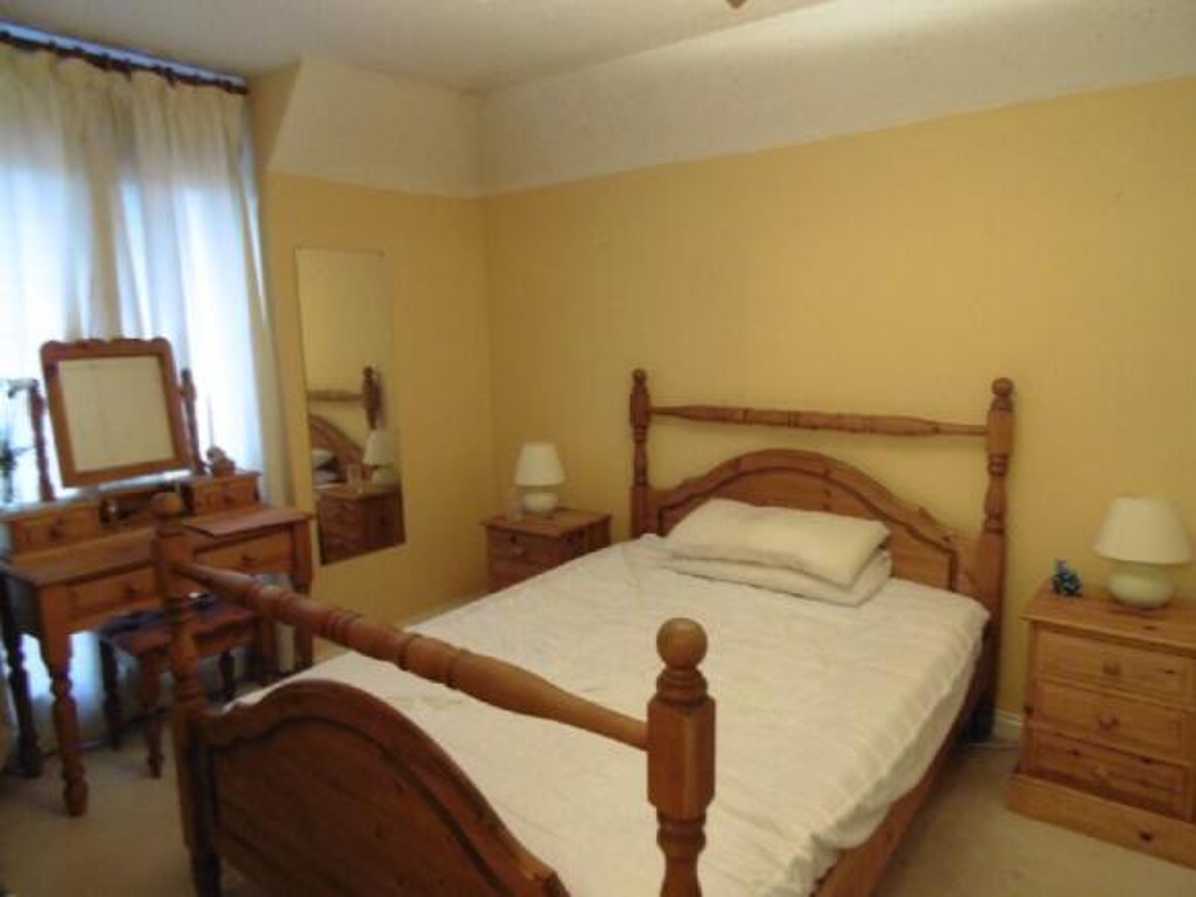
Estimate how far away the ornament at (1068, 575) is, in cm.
234.5
